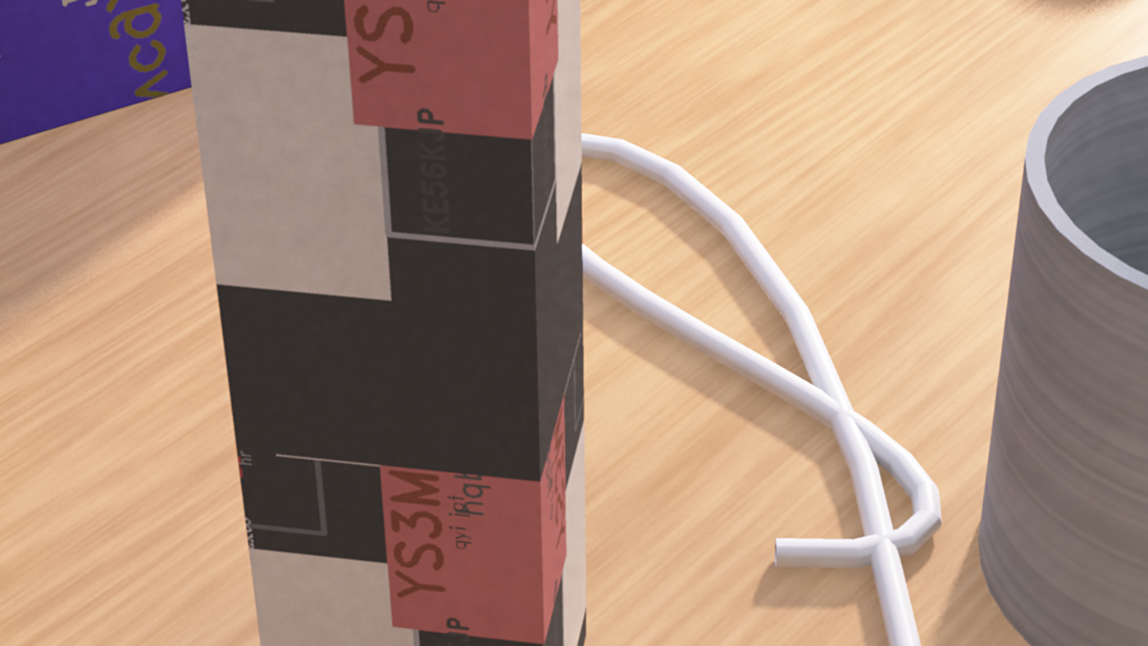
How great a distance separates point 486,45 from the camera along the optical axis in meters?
0.306

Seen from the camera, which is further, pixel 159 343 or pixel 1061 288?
pixel 159 343

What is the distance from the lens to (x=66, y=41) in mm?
536

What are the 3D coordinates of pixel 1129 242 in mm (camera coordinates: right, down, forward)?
(98, -14, 432)

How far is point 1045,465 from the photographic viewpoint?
1.294 feet

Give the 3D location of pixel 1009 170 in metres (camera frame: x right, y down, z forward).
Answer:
(0.094, -0.033, 0.530)

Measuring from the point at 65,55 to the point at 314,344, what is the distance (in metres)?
0.221

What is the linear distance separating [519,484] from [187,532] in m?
0.111

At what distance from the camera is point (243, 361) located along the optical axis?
0.344 m

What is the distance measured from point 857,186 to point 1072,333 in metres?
0.154

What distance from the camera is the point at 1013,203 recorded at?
1.707 feet

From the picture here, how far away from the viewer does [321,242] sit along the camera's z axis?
0.329 meters

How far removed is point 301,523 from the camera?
14.22 inches

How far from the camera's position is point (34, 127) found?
543 mm

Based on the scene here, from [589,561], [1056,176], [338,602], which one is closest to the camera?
[338,602]

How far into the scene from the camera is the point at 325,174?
1.056ft

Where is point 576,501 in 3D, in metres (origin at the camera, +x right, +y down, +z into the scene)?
(0.000, 0.028, 0.389)

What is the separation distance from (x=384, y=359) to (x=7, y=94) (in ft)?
0.741

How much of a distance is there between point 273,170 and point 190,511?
13.7 cm

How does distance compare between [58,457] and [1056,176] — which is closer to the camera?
[1056,176]

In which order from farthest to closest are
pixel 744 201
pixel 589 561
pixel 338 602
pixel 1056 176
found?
pixel 744 201 > pixel 589 561 > pixel 1056 176 > pixel 338 602

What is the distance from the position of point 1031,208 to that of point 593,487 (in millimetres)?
107
